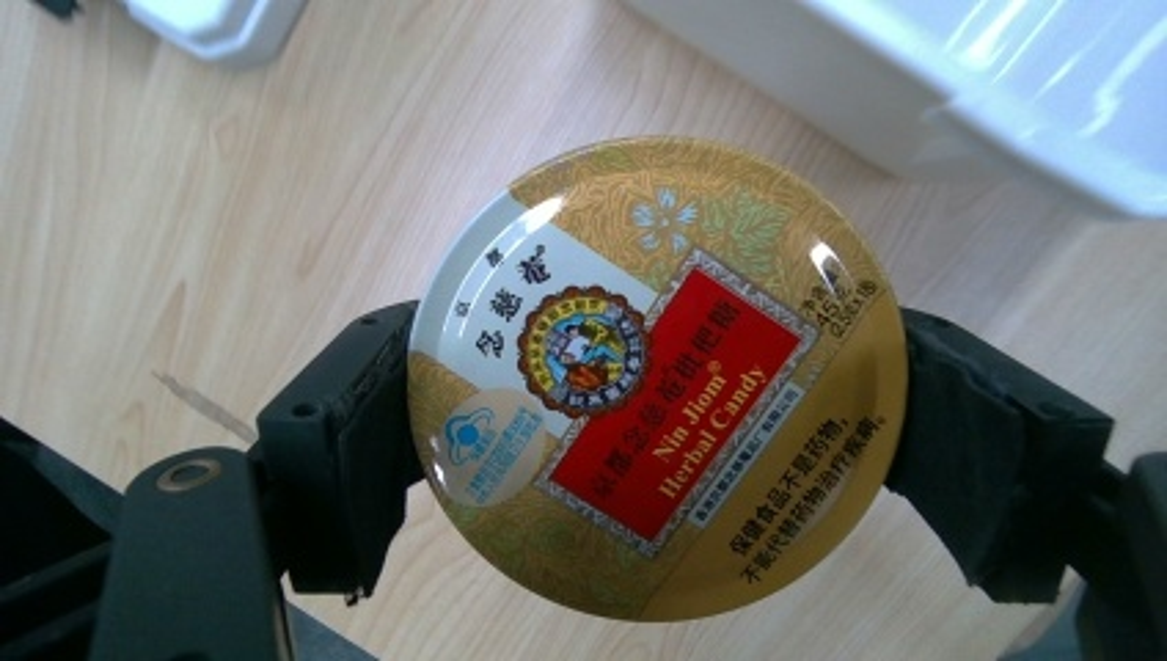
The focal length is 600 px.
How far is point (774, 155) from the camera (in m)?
0.23
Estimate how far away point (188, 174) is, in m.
0.28
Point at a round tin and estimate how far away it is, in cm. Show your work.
Location: (659, 353)
Edges: (411, 378), (904, 378)
Size in the image = 904 - 411 = 493 px
Physical size ~ 6.7 cm
Distance from the camera = focal length * physical size / size in the image = 600 * 6.7 / 493 = 8.2 cm
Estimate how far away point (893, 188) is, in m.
0.22
